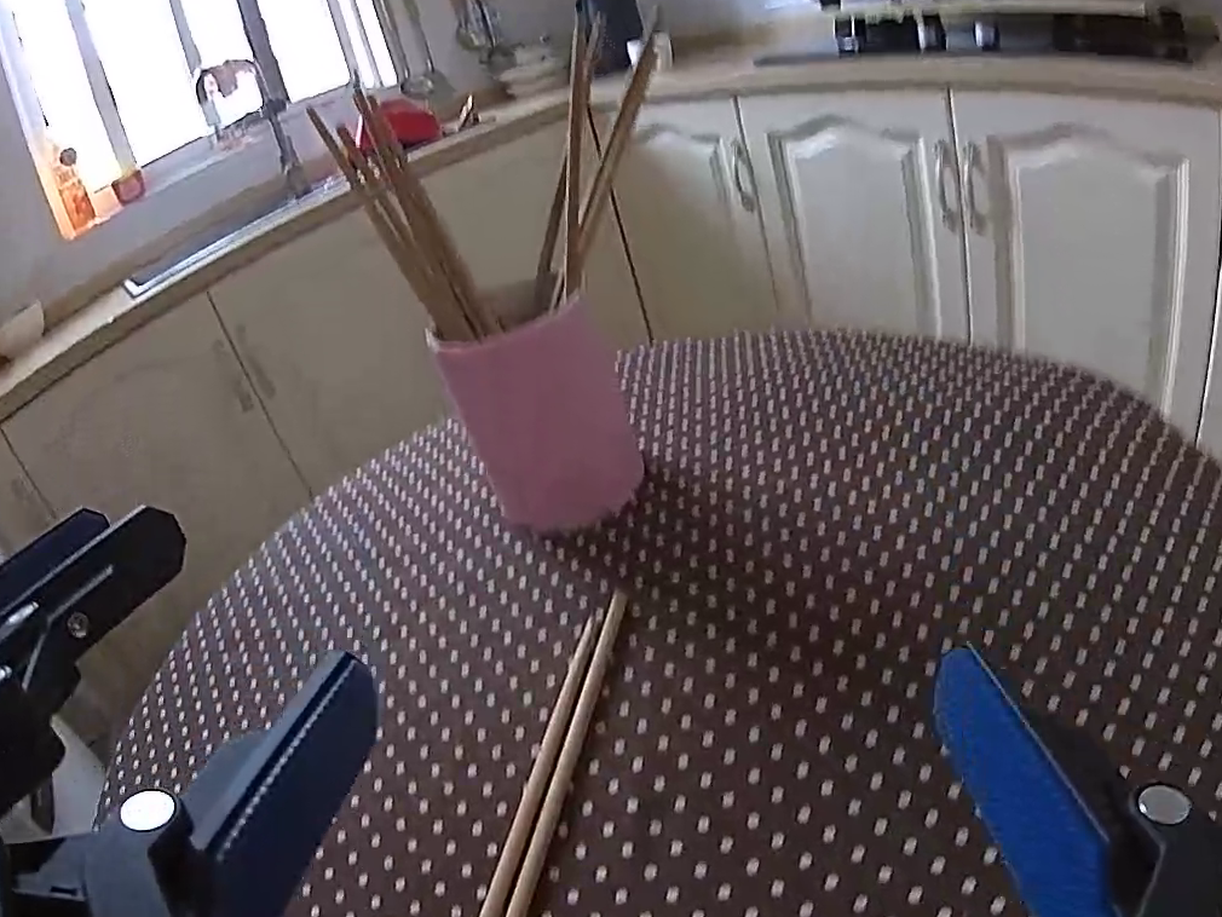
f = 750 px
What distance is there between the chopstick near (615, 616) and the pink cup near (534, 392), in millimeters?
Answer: 102 millimeters
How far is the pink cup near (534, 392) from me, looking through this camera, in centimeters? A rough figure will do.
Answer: 32 centimeters
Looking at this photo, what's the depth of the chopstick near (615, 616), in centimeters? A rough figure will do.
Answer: 30 centimeters
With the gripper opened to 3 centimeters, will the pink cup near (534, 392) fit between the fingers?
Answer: no
